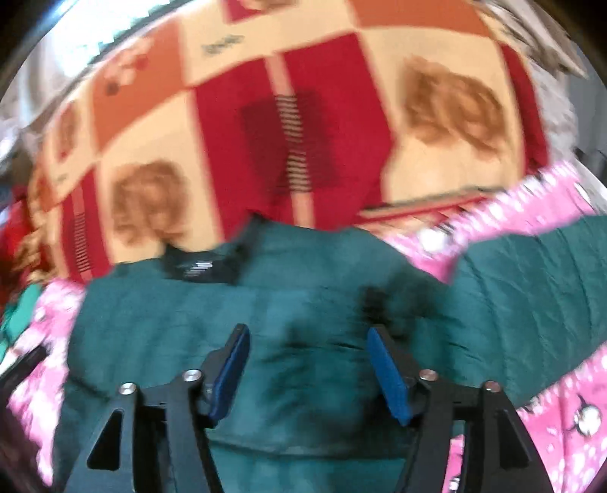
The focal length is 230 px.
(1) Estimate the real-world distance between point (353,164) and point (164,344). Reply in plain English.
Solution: 30.9 centimeters
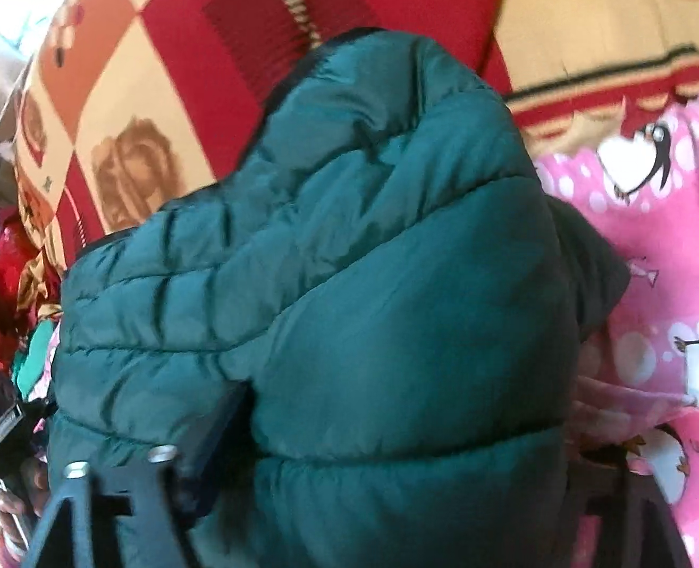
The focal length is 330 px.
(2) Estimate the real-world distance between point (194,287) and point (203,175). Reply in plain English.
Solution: 16.3 centimeters
